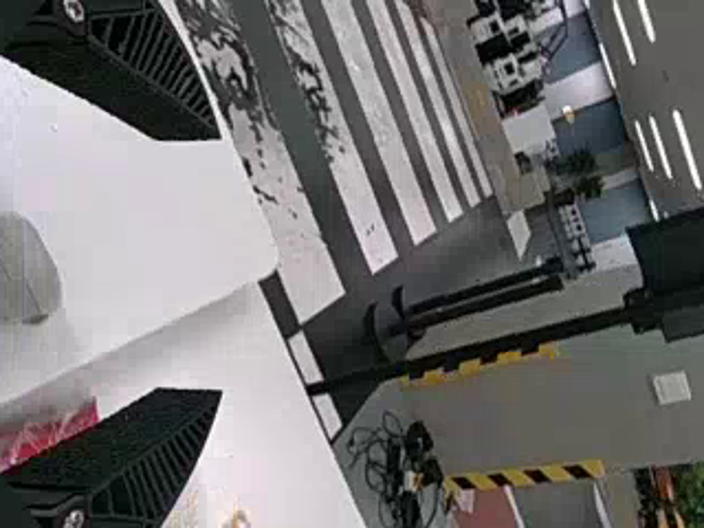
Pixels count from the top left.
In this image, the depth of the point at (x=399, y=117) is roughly 3.62 m.
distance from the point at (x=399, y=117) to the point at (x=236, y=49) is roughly 1.82 m
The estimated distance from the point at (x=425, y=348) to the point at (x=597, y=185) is 12.39 m.
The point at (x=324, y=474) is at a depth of 0.61 m.
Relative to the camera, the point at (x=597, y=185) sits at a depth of 12.71 m.
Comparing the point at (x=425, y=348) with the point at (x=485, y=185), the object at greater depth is the point at (x=485, y=185).
